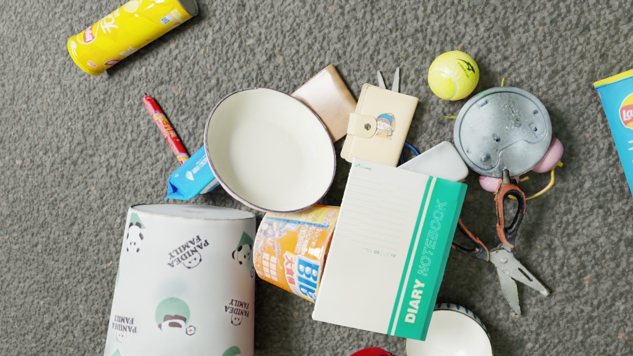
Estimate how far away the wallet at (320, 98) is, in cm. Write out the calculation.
Edge pixels: (305, 83), (346, 134)
Actual span parallel to the image plane: about 10.0 cm
Apparent span = sqrt((346 - 305)^2 + (134 - 83)^2) = 65 px
Focal length: about 450 px
Depth = focal length * actual span / apparent span = 450 * 10.0 / 65 = 69.2 cm
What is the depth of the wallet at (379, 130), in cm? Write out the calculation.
Edge pixels: (376, 86), (350, 162)
Actual span parallel to the image plane: about 11.6 cm
Apparent span = sqrt((376 - 350)^2 + (162 - 86)^2) = 80 px
Depth = focal length * actual span / apparent span = 450 * 11.6 / 80 = 65.2 cm
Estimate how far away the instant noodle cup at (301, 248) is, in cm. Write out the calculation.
Edge pixels: (321, 204), (297, 295)
Actual span parallel to the image plane: about 13.6 cm
Apparent span = sqrt((321 - 297)^2 + (295 - 204)^2) = 94 px
Depth = focal length * actual span / apparent span = 450 * 13.6 / 94 = 65.1 cm
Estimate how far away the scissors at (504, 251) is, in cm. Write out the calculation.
Edge pixels: (505, 169), (519, 314)
Actual span parallel to the image plane: about 19.2 cm
Apparent span = sqrt((519 - 505)^2 + (314 - 169)^2) = 146 px
Depth = focal length * actual span / apparent span = 450 * 19.2 / 146 = 59.2 cm
